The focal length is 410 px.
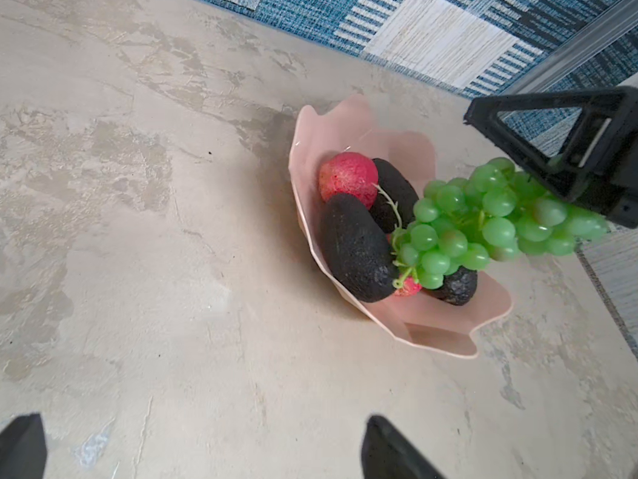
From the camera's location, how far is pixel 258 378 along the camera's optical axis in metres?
0.316

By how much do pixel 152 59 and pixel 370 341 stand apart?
339 mm

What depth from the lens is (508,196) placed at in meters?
0.325

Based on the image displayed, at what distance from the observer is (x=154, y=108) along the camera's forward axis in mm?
361

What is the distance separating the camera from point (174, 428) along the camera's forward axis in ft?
0.853

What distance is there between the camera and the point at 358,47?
0.694 metres

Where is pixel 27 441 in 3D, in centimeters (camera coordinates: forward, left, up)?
(7.5, 6.0, -4.0)

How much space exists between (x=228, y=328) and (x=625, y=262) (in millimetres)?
715

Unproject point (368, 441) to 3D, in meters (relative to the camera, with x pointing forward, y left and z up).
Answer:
(0.104, -0.010, -0.043)

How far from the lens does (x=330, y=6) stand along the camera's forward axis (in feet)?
2.004

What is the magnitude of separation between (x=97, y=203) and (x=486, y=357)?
0.429m

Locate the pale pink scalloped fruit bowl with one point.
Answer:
(435, 335)

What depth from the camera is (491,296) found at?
0.455m

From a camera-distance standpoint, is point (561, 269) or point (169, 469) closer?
point (169, 469)

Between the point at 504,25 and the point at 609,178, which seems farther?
the point at 504,25

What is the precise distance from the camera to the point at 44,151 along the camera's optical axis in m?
0.272

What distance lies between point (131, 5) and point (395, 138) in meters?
0.326

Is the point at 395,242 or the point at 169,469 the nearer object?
the point at 169,469
